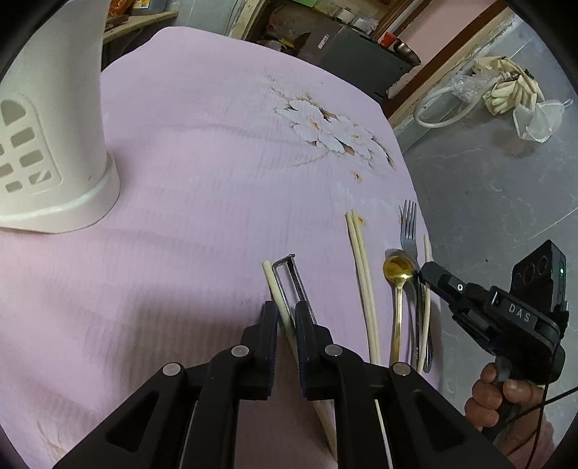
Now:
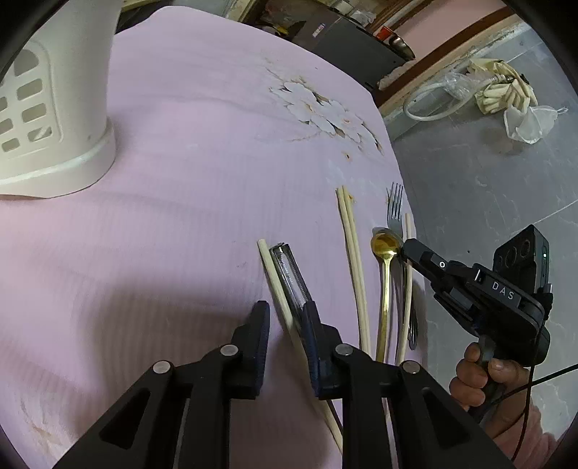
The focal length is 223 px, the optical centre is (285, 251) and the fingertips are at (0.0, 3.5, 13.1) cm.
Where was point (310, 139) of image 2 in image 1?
[317, 161]
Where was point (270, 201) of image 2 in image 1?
[276, 233]
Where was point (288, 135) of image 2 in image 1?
[293, 159]
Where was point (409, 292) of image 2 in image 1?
[426, 318]
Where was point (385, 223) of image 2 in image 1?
[399, 244]
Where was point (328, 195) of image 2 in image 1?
[337, 221]
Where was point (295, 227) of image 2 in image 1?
[302, 258]
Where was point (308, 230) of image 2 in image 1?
[317, 260]
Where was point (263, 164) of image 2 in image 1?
[268, 193]
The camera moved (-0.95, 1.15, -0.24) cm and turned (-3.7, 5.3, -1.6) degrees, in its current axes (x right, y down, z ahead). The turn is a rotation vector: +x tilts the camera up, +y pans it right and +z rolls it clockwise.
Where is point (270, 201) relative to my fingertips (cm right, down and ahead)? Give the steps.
Same point in image 1: (276, 233)
Lens distortion: small
Without the rotation = (276, 233) rotated by (3.7, -5.3, 1.6) degrees = (256, 218)
Shift in y = 218 − 201 = 17 px
Pixels from centre = 218 − 251 = -33 px
Depth = (focal length × move down − pixels from centre × move ahead) ÷ shift = (223 × 1.15 − (-33) × (-0.24)) ÷ 17 = (256.45 − 7.92) ÷ 17 = 248.53 ÷ 17 = 14.6 cm
Right of the camera = (x − centre x) × depth ÷ focal length = (270 − 285) × 14.6 ÷ 223 = -1.0 cm
Down from the camera = (y − centre y) × depth ÷ focal length = (201 − 251) × 14.6 ÷ 223 = -3.3 cm
From the fingertips = (right, down, depth) − fingertips = (-1.0, -3.3, 14.6) − (0.0, 3.5, 13.1) = (-1.0, -6.8, 1.5) cm
Between the fingers? no
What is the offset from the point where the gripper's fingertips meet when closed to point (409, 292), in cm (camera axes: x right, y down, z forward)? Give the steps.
Same point in image 1: (426, 318)
Lens distortion: too large to triangulate
Depth by eye ≈ 18.7 cm
Right of the camera ≈ 11.8 cm
Down from the camera ≈ 3.9 cm
From the fingertips = (right, down, depth) − fingertips = (11.8, 3.9, 18.7) − (0.0, 3.5, 13.1) = (11.8, 0.4, 5.6) cm
Between the fingers? no
